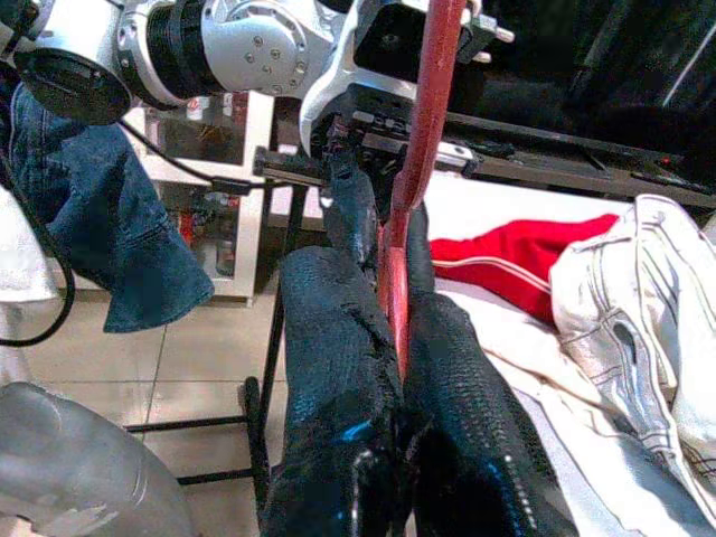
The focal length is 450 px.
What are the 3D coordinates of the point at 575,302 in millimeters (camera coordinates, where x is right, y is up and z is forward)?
(174, -28, 362)

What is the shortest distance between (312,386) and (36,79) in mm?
317

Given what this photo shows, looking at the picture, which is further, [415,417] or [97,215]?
[97,215]

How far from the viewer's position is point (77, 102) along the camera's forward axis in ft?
0.957

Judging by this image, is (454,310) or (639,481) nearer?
(454,310)

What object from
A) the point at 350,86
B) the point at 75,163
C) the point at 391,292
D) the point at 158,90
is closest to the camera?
the point at 391,292

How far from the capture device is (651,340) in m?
0.307

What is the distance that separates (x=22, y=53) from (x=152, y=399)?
0.919 metres

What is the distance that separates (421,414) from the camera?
0.064 metres

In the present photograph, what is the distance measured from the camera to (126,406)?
1.008m

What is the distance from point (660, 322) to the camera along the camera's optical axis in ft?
1.051

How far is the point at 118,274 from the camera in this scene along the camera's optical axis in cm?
57.0

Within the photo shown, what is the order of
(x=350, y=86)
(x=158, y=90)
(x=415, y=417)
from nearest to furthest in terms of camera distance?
(x=415, y=417) → (x=350, y=86) → (x=158, y=90)

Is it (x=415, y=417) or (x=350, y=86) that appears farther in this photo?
(x=350, y=86)

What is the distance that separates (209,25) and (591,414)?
37.9cm

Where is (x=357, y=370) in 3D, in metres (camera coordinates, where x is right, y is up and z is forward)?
(0.000, -0.014, 0.061)

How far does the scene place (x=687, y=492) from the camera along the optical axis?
0.314 meters

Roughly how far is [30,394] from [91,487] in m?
0.094

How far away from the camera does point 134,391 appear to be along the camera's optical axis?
1041 millimetres

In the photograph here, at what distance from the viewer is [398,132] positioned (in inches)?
7.50

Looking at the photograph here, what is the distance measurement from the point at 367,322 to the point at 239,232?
46.76 inches

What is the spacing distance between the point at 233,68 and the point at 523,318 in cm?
35.5

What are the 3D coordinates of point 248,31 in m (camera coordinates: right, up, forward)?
(-0.058, 0.128, 0.248)
